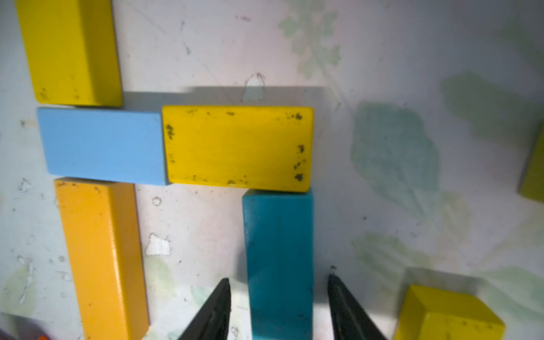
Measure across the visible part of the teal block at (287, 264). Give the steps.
Real span ~ 2.7 cm
Opposite edges: (247, 265), (312, 264)
Span in the image = sqrt((312 - 247)**2 + (265 - 264)**2) = 65 px
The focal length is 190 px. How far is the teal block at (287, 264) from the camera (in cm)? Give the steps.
Distance from the camera = focal length * real span / span in the image = 190 * 2.7 / 65 = 7.9 cm
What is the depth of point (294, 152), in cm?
7.2
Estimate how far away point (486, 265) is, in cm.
8.4
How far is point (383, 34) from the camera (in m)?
0.07
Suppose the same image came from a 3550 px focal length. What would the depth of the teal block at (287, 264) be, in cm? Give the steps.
Distance from the camera = focal length * real span / span in the image = 3550 * 2.7 / 65 = 147.5 cm
